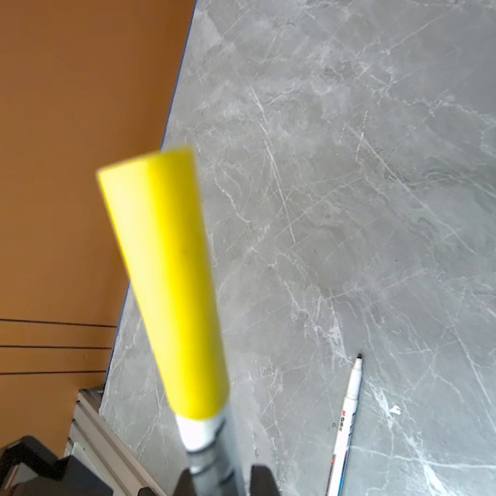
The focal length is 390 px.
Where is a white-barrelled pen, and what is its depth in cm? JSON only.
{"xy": [342, 442], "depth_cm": 30.0}
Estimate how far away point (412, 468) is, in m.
0.271
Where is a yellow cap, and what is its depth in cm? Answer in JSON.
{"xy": [152, 194], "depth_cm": 4.7}
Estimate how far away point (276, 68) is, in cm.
42.3
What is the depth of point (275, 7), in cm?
44.0
